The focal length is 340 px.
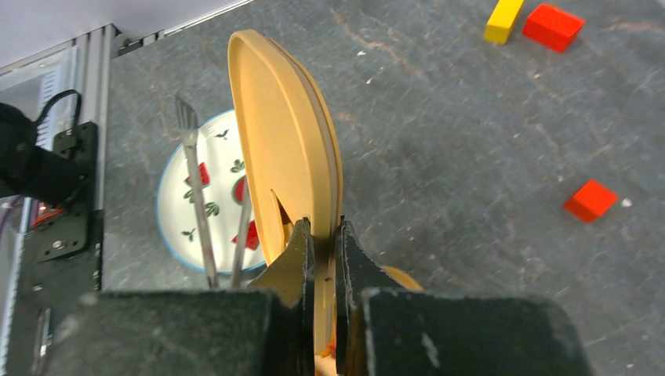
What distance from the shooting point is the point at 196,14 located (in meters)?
0.602

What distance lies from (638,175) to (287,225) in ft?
1.102

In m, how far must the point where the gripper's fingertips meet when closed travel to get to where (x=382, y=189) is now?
0.221

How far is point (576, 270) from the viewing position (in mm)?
294

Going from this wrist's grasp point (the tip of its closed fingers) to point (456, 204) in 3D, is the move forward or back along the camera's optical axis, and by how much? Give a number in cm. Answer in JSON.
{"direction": "forward", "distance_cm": 18.9}

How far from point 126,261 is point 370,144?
0.321m

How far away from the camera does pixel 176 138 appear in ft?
1.503

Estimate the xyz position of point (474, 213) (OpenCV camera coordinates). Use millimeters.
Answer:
(141, 24, 332)

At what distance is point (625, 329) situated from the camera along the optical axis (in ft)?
0.891

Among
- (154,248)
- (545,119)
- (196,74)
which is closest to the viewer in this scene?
(545,119)

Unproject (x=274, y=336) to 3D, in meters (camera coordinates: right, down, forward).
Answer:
(-0.006, 0.017, 0.038)

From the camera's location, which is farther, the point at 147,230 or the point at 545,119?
the point at 147,230

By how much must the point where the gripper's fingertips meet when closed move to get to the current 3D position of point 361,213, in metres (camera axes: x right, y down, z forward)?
(0.033, 0.009, 0.209)

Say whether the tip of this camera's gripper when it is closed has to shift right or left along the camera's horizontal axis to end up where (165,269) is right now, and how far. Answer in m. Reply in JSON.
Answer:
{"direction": "left", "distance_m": 0.188}

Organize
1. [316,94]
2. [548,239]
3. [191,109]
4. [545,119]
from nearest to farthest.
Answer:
[316,94], [548,239], [545,119], [191,109]

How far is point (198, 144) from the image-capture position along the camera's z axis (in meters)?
0.432

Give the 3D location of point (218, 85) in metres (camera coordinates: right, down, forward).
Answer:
(-0.158, -0.146, 0.476)

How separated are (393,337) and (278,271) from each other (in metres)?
0.061

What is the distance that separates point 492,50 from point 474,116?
93mm

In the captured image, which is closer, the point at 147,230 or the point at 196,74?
the point at 147,230

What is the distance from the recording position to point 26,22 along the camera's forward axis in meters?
0.561

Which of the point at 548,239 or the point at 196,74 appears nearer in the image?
the point at 548,239

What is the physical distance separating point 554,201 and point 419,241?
132mm

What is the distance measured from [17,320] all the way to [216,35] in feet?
1.492

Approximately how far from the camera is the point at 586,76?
358mm

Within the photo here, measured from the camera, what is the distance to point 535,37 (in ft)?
1.257

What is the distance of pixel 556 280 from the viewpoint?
29.5cm
